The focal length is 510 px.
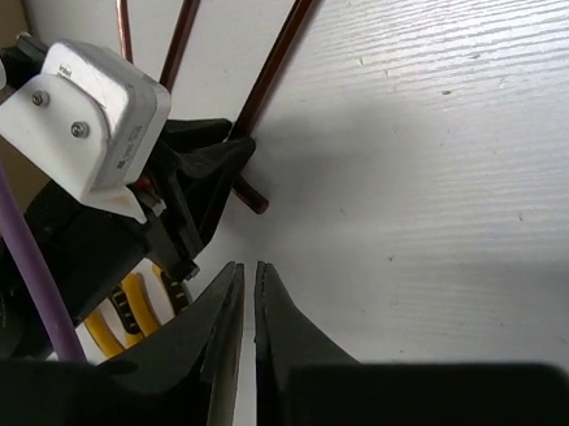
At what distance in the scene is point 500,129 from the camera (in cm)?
25.8

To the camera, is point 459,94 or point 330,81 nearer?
point 459,94

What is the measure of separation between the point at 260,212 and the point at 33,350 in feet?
0.54

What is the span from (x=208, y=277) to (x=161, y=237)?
0.462 feet

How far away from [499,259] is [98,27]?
33.2cm

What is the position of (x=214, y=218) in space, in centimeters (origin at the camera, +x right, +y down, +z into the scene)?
(-4.3, 0.4, 31.4)

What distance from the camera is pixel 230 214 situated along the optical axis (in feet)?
1.18

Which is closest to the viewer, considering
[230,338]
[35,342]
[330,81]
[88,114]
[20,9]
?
[230,338]

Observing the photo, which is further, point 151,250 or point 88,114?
point 151,250

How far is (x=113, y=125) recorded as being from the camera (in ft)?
0.56

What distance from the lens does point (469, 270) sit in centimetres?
27.9

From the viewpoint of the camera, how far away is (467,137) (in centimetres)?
26.7

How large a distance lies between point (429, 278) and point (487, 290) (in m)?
0.03

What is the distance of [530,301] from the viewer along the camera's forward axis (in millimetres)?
265

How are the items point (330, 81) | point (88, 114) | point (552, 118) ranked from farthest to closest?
point (330, 81)
point (552, 118)
point (88, 114)

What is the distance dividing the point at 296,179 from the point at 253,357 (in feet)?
0.82

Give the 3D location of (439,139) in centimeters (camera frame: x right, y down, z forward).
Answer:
(8.3, -3.9, 27.5)

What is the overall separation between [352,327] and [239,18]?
21.0 centimetres

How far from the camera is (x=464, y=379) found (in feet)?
0.11

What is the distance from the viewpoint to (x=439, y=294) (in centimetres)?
29.1

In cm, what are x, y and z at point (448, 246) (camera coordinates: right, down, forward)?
(9.1, 1.8, 28.3)

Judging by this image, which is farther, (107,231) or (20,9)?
(20,9)

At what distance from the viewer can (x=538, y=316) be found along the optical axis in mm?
265
